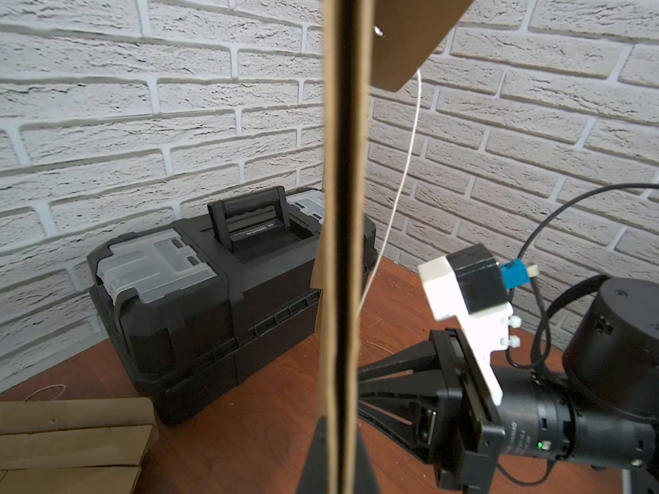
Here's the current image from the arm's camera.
### What is the distance between the camera and the surface at (473, 257)? Reply in plain English.
Relative to the camera, the surface at (473, 257) sits at a depth of 19.4 centimetres.

### How do the surface at (6, 220) and the surface at (85, 233) compare, which is closer to the camera? Reply in plain English.
The nearer to the camera, of the surface at (6, 220) and the surface at (85, 233), is the surface at (6, 220).

### What's the distance from my viewpoint to the surface at (586, 461)? Reply in plain English.
The range from the camera to the surface at (586, 461) is 19.9 centimetres.

